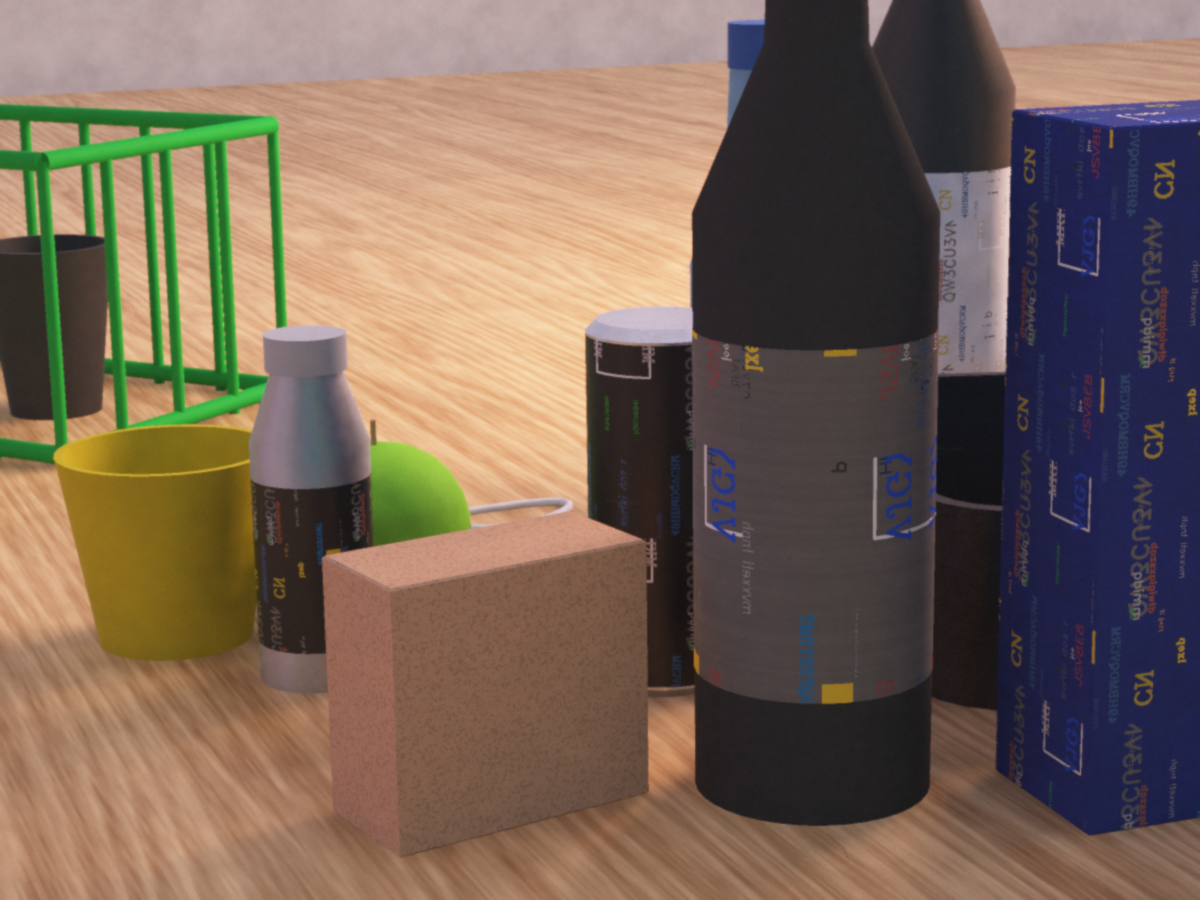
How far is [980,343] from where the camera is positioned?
3.717 feet

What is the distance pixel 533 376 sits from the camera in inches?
55.52

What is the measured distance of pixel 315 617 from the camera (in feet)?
2.838

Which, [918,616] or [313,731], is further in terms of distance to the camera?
[313,731]

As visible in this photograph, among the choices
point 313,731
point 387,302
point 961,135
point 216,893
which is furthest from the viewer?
point 387,302

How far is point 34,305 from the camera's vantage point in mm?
1293

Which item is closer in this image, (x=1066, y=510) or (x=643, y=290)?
(x=1066, y=510)

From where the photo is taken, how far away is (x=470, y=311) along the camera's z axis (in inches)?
63.80

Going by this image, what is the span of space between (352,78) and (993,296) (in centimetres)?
241.2

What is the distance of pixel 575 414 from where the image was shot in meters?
1.311

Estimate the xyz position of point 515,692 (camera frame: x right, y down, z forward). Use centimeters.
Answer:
(-2.6, 7.4, 73.6)

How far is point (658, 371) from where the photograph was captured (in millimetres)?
830

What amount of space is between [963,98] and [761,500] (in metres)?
0.432

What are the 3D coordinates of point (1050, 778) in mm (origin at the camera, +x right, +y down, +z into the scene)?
(141, 103, 752)

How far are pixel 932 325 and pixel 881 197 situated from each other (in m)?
0.047

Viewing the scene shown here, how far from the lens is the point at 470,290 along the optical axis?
1701 mm

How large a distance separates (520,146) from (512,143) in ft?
0.104
